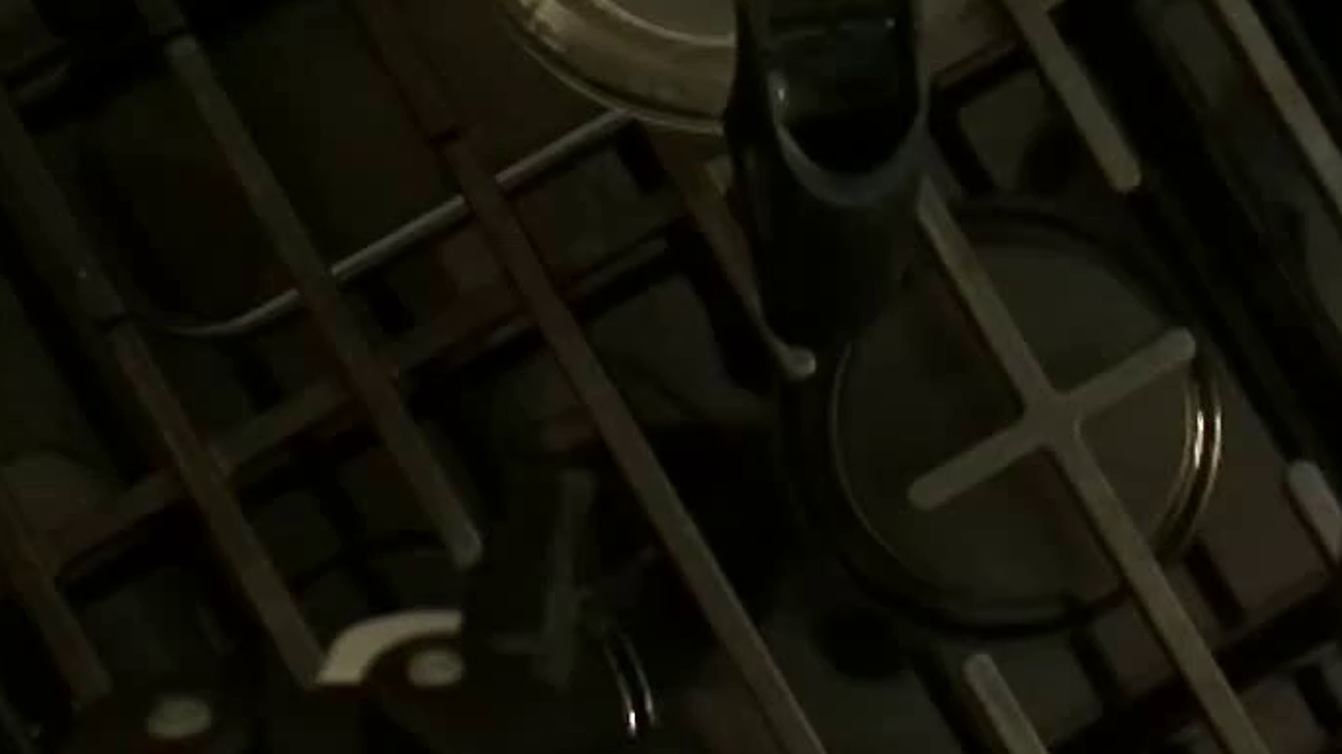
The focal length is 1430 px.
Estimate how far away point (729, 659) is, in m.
0.382
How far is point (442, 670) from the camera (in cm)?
11.3
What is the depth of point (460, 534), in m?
0.376
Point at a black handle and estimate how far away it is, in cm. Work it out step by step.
Position in the image: (823, 124)
Edges: (739, 56), (920, 62)
Apparent size = √((920 - 739)² + (62 - 56)²) = 181 px
Physical size ≈ 3.4 cm
Depth = focal length × physical size / apparent size = 1430 × 3.4 / 181 = 26.9 cm
